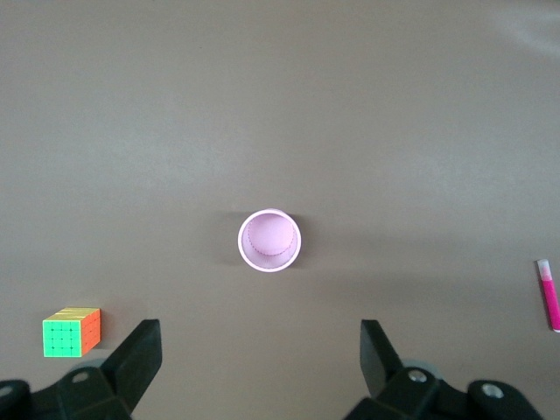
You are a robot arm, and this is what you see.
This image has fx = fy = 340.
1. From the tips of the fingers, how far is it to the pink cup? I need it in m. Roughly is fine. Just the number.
0.42
